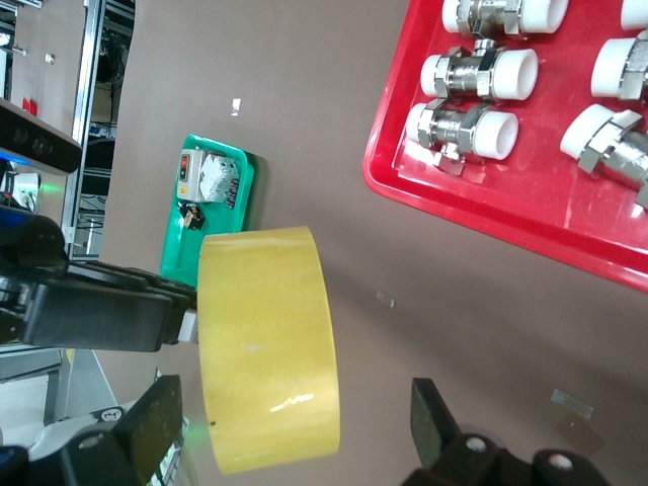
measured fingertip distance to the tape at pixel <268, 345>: 2 centimetres
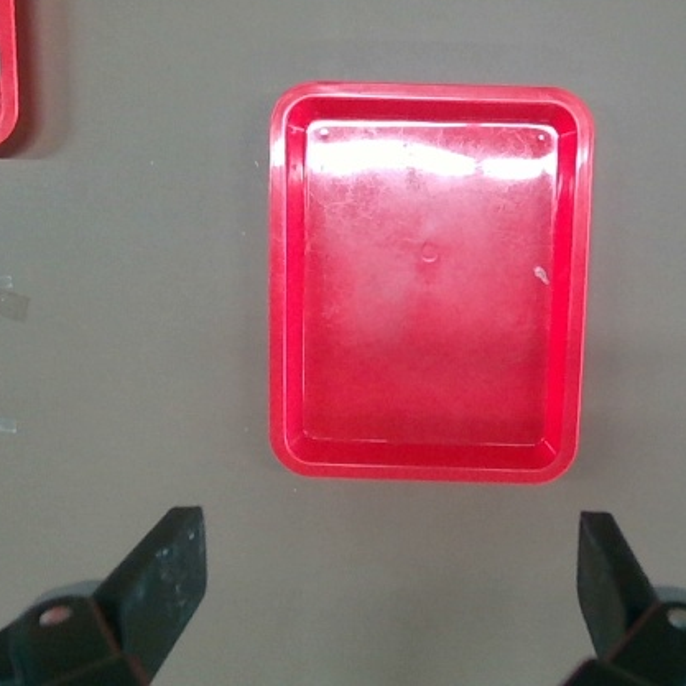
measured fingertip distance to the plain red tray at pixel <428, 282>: 40 centimetres
